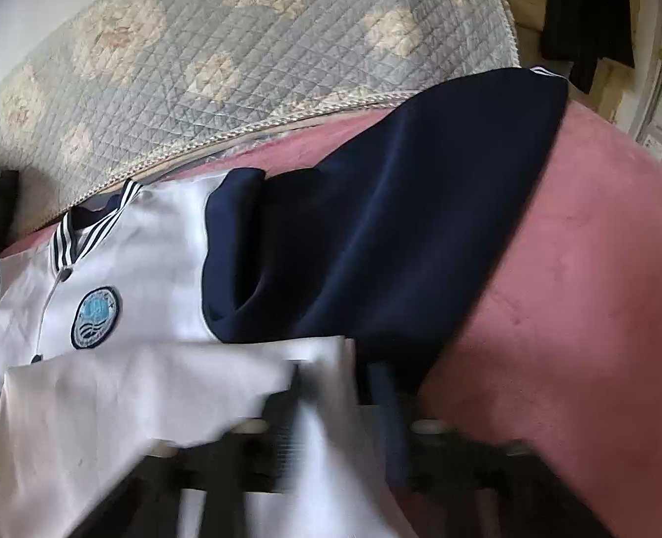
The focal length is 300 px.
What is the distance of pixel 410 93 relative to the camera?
1.354 feet

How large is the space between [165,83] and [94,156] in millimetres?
182

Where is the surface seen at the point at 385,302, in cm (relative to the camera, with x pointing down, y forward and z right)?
(1.9, 16.6, 3.0)

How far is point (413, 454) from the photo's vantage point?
0.214 feet

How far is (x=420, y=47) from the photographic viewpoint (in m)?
0.38

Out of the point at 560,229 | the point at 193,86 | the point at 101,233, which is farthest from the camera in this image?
the point at 193,86

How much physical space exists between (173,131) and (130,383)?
405mm

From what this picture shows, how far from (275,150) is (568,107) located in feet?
1.31

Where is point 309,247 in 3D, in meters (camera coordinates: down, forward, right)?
(-0.015, 0.211, -0.015)

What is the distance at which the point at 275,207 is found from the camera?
0.25 meters

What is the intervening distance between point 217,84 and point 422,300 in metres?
0.45

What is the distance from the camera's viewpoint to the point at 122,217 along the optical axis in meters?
0.28

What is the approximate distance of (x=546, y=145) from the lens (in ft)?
0.73

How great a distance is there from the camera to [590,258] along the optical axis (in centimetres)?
16.4

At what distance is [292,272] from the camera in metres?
0.20

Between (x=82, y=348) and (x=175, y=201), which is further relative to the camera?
(x=175, y=201)

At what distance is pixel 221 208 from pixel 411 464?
0.21 m

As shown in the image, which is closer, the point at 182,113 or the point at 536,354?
the point at 536,354

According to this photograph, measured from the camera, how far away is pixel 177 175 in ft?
1.32

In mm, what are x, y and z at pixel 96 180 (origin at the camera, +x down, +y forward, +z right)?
(-162, 397, -408)

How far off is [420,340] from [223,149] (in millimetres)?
404

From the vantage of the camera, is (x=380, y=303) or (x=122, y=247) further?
(x=122, y=247)

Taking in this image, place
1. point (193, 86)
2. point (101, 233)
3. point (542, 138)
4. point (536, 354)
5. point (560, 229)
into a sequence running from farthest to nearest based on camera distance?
point (193, 86) → point (101, 233) → point (542, 138) → point (560, 229) → point (536, 354)
